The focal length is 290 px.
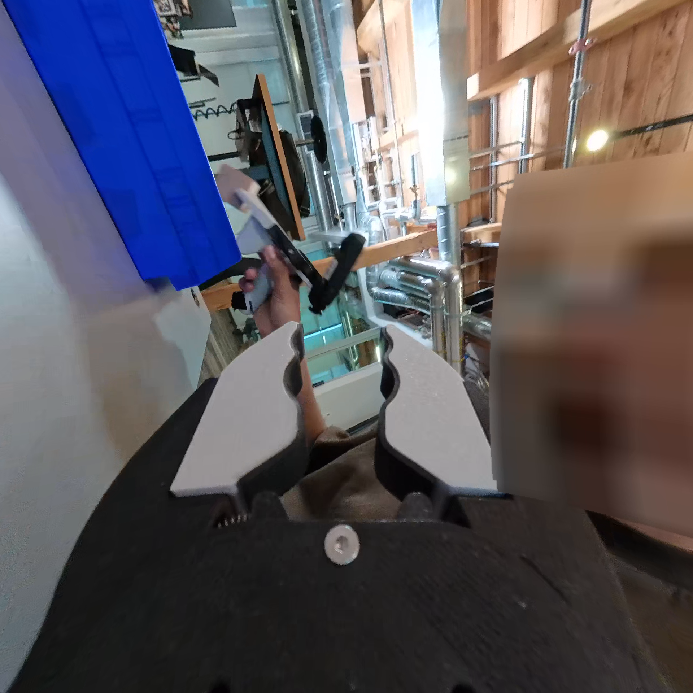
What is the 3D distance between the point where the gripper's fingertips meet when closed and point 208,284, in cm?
187.1

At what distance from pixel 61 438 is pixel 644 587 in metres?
0.33

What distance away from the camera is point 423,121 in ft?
8.20

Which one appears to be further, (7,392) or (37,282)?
(37,282)

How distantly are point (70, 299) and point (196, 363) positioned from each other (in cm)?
22.3

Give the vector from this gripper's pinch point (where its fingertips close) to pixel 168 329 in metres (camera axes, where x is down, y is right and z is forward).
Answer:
(-0.010, -0.197, 0.178)

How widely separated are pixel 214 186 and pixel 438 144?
277.7 cm

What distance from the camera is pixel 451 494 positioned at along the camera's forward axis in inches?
2.46

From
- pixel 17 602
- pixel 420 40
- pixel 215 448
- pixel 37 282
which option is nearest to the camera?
pixel 215 448

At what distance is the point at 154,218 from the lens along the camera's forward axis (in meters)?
0.28

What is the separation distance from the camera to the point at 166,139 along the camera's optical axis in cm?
26.4

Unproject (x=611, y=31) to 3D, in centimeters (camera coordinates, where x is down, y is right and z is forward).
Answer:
(-189.0, 159.3, 174.7)

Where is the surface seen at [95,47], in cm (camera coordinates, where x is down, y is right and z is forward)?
(-24.2, -20.3, 23.5)

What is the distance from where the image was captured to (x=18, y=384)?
12.1cm

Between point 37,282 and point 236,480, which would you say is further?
point 37,282

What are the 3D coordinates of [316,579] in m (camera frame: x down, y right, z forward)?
(0.037, -0.005, 0.046)

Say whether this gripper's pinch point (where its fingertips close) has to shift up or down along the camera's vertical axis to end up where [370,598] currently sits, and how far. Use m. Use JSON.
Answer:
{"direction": "down", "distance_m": 0.047}

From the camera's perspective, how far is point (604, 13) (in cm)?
159.9

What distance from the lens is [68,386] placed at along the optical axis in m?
0.15

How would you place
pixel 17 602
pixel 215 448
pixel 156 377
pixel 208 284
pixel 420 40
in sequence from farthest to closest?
pixel 420 40 → pixel 208 284 → pixel 156 377 → pixel 17 602 → pixel 215 448

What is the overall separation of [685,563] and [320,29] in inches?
241.64

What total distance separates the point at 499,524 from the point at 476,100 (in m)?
3.85

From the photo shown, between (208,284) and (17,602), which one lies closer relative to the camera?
(17,602)

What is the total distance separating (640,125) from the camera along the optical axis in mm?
1896

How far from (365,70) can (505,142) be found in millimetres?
2888

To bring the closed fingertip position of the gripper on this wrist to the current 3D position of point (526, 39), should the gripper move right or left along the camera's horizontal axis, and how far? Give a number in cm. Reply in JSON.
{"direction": "right", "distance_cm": 145.0}

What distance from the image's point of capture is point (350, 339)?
14.375ft
